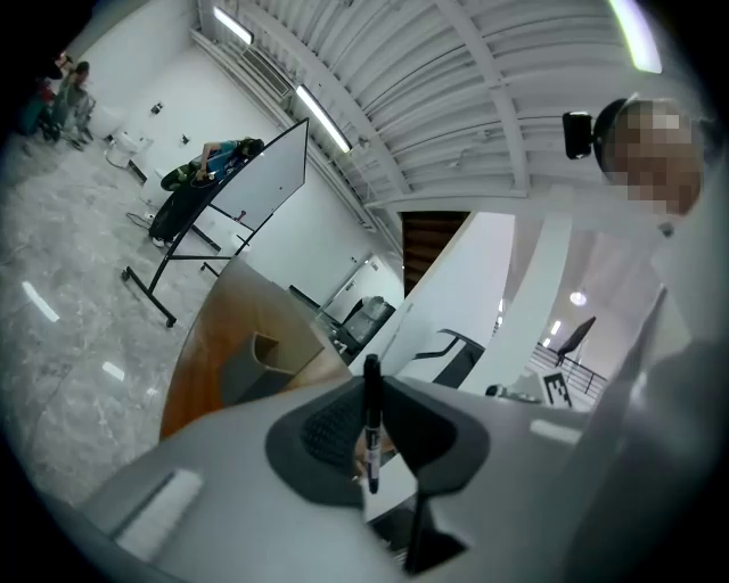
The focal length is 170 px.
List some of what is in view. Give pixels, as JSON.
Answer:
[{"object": "black marker", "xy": [371, 421]}]

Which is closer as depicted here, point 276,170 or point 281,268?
point 276,170

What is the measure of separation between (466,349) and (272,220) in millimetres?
3511

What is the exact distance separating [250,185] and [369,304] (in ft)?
7.92

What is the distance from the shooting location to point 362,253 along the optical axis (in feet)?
13.49

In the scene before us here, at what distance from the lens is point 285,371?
220 millimetres

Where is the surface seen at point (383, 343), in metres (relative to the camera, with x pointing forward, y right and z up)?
(1.441, 0.140, -0.448)

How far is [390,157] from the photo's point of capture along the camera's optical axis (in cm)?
206.7

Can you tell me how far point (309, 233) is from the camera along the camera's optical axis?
3306 millimetres

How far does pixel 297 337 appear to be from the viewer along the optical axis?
0.27m

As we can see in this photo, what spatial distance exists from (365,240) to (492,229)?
2.76 meters

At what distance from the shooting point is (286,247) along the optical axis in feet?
10.26

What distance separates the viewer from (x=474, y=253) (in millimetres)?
1821

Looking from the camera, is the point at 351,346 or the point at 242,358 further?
the point at 351,346

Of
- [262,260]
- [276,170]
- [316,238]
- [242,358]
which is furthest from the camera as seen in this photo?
[316,238]

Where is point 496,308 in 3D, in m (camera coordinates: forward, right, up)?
(3.083, 2.688, -0.344)

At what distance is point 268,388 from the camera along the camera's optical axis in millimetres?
215

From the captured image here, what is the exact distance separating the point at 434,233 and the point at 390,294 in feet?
8.14
